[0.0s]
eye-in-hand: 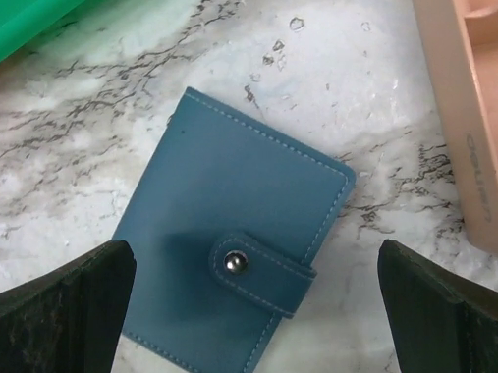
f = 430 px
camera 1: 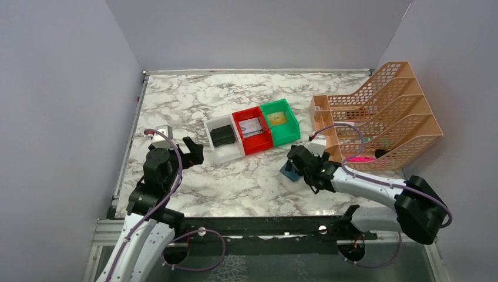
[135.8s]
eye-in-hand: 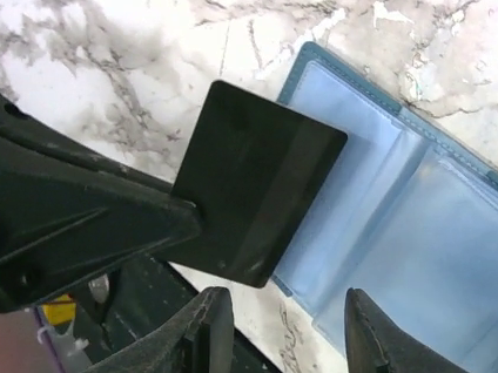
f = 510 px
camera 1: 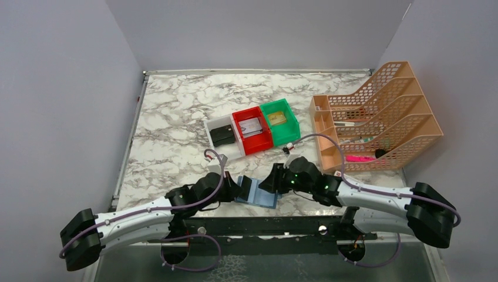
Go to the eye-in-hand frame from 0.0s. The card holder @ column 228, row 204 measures 8.0 centimetres across.
